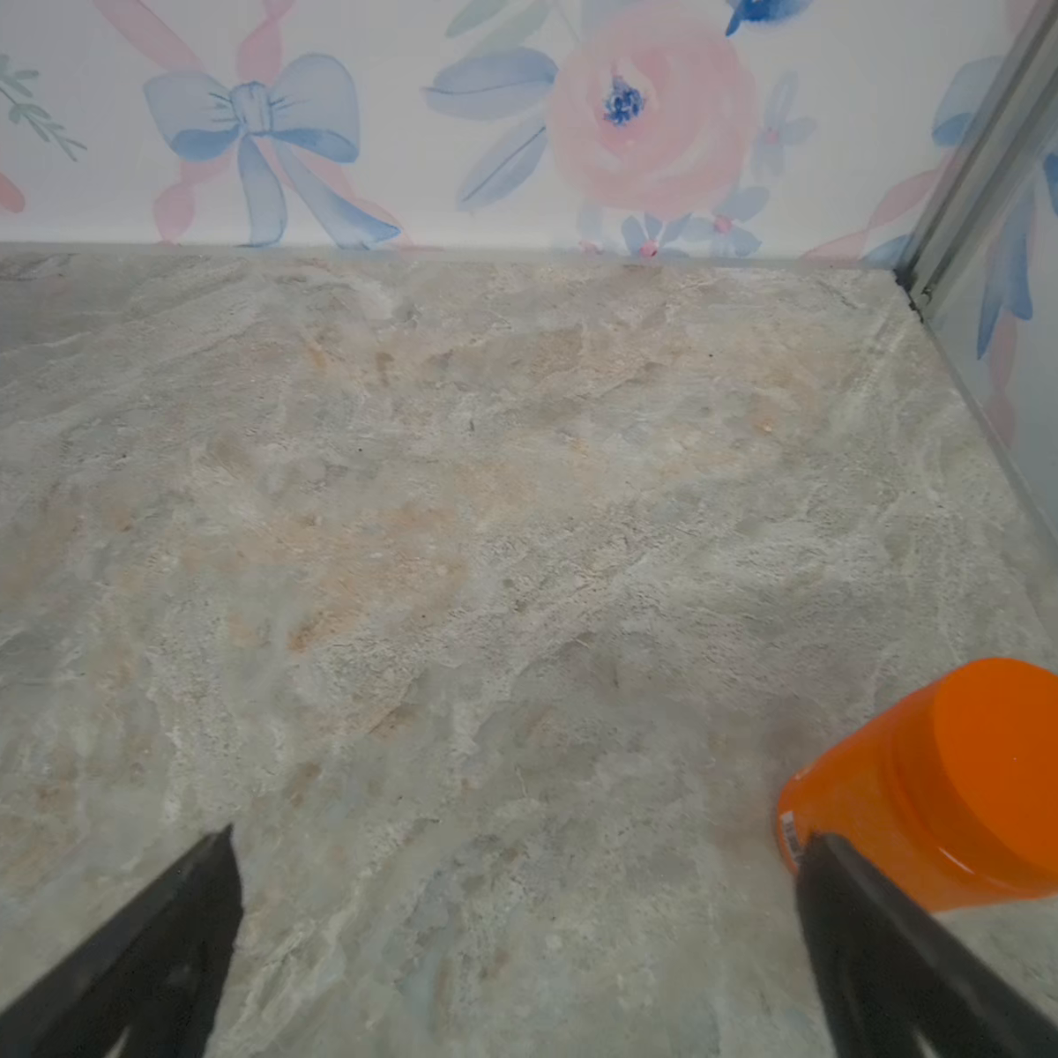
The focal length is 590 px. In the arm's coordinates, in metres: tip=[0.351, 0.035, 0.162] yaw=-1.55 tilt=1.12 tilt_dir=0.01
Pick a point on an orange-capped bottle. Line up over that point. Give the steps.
Orange-capped bottle: at (975, 778)
Where the gripper would land: (506, 948)
Gap right in the picture ≈ 0.114 m
Gap up in the picture ≈ 0.025 m
Picture right, in the arm's axes = (cos(yaw), sin(yaw)) = (cos(-1.55), sin(-1.55)) = (0.021, -1.000)
Picture up, in the arm's axes = (-sin(yaw), cos(yaw)) = (1.000, 0.021)
Move = gap right × picture right + gap up × picture up = 0.114 × (0.021, -1.000) + 0.025 × (1.000, 0.021) = (0.027, -0.113) m
Goal = tip + move = (0.351, 0.035) + (0.027, -0.113) = (0.378, -0.078) m
Distance to move = √(0.027² + (-0.113)²) = 0.116 m
Already lined up (within 0.02 m)? 0.116 ≥ 0.02, so no
